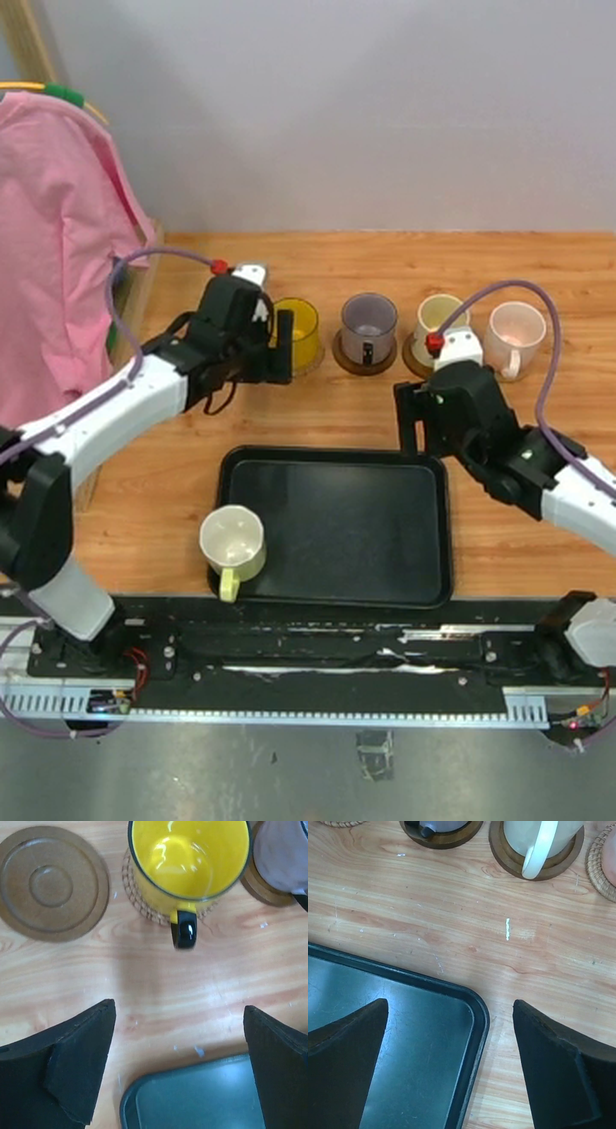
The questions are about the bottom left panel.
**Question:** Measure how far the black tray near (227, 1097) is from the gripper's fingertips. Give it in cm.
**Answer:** 19.0 centimeters

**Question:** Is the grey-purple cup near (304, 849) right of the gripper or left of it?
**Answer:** Right

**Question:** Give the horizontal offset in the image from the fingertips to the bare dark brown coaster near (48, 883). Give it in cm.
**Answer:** Left by 13.1 centimeters

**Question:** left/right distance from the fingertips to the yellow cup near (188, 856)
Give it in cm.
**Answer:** Right by 0.6 centimeters

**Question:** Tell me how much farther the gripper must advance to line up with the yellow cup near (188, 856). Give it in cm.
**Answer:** 17.6 centimeters

